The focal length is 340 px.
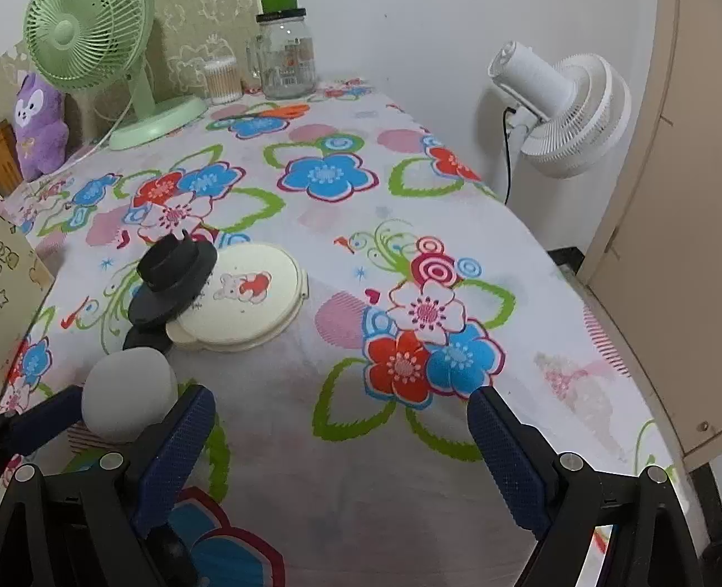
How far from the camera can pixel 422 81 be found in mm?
594

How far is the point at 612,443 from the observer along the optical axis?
118 mm

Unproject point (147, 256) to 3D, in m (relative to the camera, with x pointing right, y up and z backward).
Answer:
(-0.130, 0.023, -0.180)

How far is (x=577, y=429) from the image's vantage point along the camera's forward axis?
126 mm

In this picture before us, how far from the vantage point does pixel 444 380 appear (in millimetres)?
147

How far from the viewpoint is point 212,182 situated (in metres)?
0.275

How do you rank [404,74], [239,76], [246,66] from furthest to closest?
[404,74]
[246,66]
[239,76]

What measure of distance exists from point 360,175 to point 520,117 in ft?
1.518

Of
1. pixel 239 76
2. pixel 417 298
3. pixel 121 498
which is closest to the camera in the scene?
pixel 121 498

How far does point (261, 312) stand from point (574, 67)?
71.2cm

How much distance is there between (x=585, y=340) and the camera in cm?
15.8

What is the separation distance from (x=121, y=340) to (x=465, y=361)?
0.617 feet

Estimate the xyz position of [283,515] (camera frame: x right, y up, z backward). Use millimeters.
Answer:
(-28, -85, -109)

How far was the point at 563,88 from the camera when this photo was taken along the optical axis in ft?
1.502

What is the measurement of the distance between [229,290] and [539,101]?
2.019ft

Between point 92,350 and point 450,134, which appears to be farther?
point 450,134

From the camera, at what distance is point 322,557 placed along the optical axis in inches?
3.84

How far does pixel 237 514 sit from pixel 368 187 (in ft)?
0.757

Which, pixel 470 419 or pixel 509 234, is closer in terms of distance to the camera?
pixel 470 419

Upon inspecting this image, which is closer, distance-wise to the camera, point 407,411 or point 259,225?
point 407,411

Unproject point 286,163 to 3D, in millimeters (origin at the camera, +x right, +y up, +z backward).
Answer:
(-66, 118, -289)

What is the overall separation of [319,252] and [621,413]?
196mm

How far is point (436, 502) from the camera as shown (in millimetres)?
111
